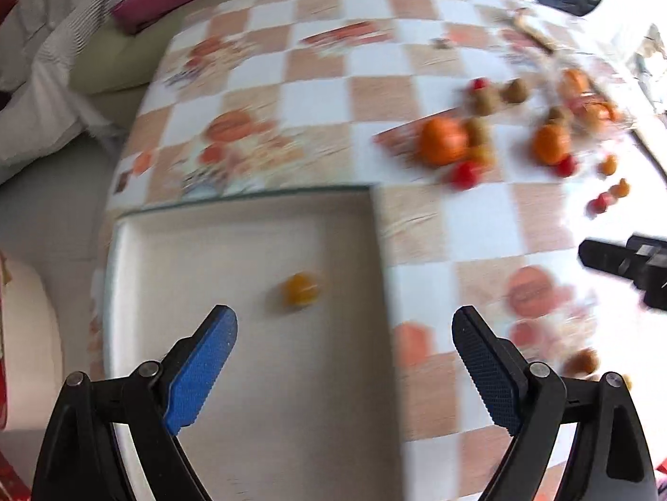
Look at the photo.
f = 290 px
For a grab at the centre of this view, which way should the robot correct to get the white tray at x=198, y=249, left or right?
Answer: left
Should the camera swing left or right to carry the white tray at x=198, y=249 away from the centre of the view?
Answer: right
